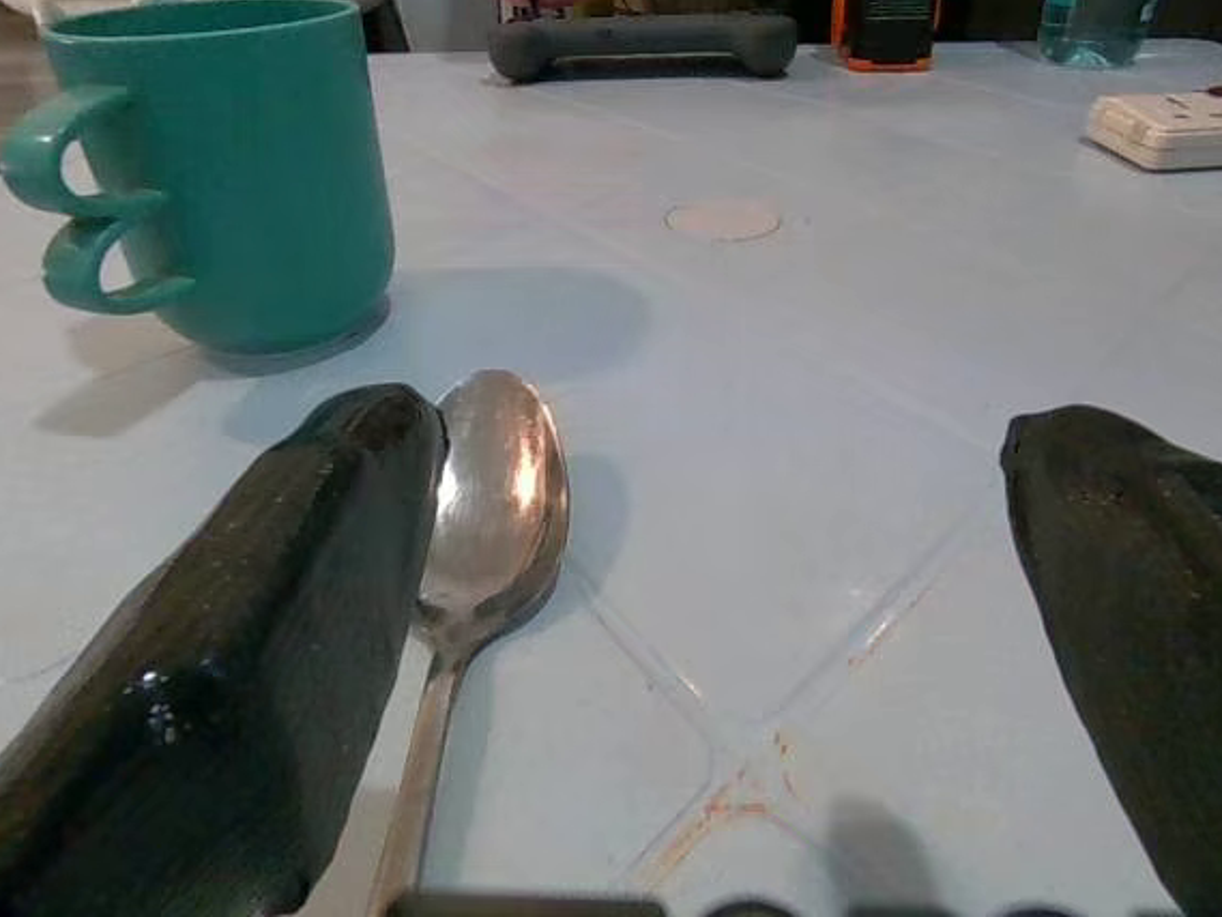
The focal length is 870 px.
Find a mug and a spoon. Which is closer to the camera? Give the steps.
Mug: pixel (220, 117), depth ≈ 21.7 cm
Spoon: pixel (497, 546), depth ≈ 17.6 cm
Comparison: 17.6 < 21.7
Closer to the camera: spoon
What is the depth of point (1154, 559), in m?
0.07
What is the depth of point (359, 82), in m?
0.25
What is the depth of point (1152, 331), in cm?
27.9
